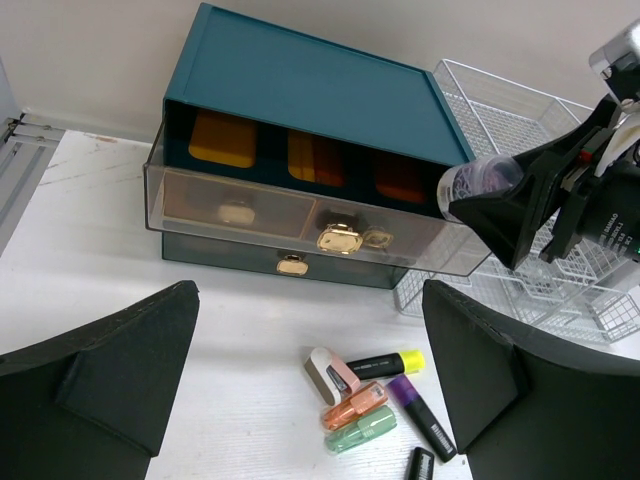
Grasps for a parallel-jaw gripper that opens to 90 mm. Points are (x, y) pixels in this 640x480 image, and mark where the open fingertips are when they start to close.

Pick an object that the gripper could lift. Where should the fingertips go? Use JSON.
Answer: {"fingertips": [[317, 408], [379, 379]]}

